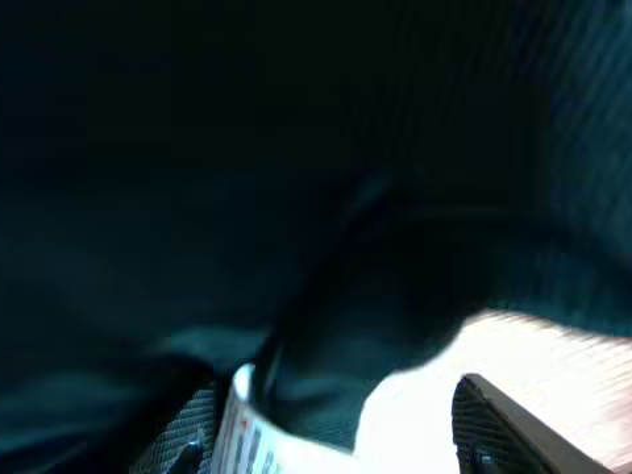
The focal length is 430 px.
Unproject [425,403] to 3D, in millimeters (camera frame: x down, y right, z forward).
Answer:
(69, 46, 175)

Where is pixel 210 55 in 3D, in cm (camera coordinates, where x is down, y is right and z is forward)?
(-3.7, -2.1, 8.8)

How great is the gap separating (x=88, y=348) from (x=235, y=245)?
5.1cm

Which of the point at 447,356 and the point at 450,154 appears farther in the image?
the point at 447,356

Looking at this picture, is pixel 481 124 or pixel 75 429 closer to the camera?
pixel 481 124

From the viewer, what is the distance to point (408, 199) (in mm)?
117

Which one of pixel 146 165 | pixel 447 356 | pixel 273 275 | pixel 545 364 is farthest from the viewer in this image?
pixel 545 364

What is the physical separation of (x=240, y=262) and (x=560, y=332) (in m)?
0.135

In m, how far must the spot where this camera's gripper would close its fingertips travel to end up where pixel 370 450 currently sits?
0.113

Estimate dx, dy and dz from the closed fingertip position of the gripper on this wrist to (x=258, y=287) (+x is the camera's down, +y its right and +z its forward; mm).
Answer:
(-19, -21, 29)

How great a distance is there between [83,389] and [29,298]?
0.113 ft

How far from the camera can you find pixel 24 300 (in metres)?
0.110

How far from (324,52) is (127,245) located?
0.066 metres

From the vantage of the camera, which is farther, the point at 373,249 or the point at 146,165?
the point at 373,249

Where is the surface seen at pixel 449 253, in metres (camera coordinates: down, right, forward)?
(0.005, 0.042, 0.132)

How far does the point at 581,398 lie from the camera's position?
0.206 metres

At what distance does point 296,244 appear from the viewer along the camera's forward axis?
0.389 feet

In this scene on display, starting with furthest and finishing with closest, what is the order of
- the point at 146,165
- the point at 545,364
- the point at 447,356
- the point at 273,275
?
the point at 545,364, the point at 447,356, the point at 273,275, the point at 146,165

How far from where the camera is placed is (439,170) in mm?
114

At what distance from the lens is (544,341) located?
17.0 centimetres

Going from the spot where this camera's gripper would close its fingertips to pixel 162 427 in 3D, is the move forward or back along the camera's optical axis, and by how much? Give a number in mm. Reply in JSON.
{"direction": "back", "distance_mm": 28}

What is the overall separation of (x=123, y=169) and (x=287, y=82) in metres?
0.042

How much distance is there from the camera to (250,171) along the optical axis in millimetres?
104

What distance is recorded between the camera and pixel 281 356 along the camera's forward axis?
133 millimetres

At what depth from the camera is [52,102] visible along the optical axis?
0.288 ft

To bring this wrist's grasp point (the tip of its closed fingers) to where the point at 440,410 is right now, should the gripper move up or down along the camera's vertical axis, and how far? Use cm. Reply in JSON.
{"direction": "down", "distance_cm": 4.1}

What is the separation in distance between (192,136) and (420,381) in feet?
0.411
